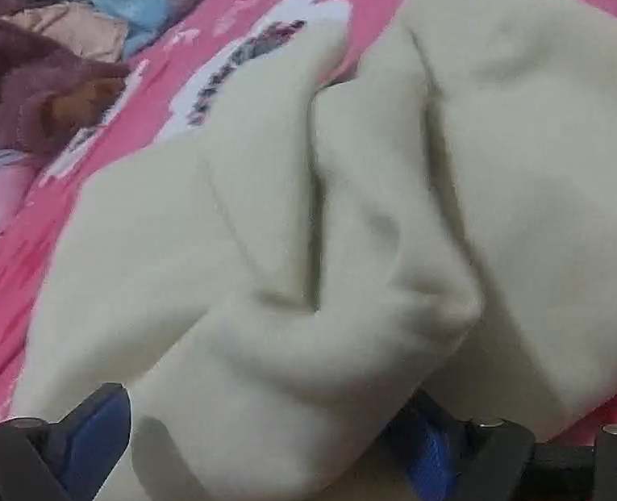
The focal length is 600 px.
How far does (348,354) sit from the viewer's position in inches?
4.48

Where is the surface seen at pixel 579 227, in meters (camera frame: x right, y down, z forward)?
(0.065, -0.005, 0.134)

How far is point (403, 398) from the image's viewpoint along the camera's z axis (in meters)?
0.116

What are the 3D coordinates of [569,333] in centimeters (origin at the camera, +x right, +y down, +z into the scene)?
(6.0, 1.9, 12.8)

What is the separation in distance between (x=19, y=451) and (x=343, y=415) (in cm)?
6.5

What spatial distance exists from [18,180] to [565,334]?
906 millimetres

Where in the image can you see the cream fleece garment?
[425, 215]

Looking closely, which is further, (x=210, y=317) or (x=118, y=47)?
(x=118, y=47)

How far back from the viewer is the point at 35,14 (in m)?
1.019

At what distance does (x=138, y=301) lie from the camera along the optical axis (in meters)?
0.181

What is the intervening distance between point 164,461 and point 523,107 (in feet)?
0.471

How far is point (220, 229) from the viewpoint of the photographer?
0.186 metres

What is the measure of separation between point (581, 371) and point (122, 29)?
109.1 cm

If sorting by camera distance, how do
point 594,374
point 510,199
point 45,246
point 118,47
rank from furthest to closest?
point 118,47 > point 45,246 > point 510,199 > point 594,374

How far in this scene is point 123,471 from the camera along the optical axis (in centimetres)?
14.8

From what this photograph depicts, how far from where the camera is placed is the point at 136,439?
0.495 feet

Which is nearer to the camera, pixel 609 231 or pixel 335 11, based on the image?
pixel 609 231

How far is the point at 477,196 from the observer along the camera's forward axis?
0.156m
